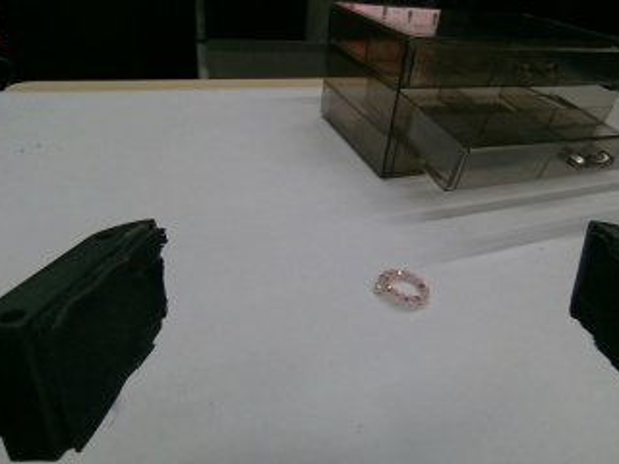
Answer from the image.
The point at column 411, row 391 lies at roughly 17.8 cm from the camera.
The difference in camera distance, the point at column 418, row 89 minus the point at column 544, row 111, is -4.6 cm.
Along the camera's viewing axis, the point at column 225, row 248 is 24.7 cm out.
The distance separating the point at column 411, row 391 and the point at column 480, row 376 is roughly 3.5 cm.
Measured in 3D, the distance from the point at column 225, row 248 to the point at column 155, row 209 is 5.9 cm.
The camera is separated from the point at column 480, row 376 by 18.6 cm.
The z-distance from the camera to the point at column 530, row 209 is 30.5 cm.
